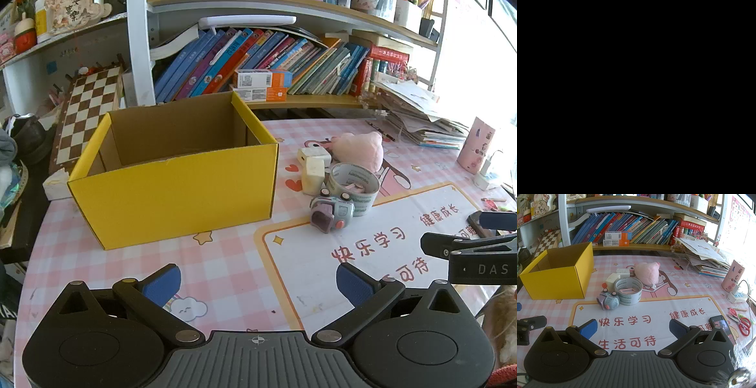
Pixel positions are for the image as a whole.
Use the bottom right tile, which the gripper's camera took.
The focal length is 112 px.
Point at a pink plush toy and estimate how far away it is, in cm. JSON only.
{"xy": [647, 273], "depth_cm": 35.2}
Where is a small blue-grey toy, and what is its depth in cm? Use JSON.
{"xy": [609, 302], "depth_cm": 28.2}
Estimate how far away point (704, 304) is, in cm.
34.2
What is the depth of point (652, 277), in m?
0.35
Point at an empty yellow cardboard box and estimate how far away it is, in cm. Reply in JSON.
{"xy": [557, 282], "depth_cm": 27.0}
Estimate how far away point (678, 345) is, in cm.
6.2
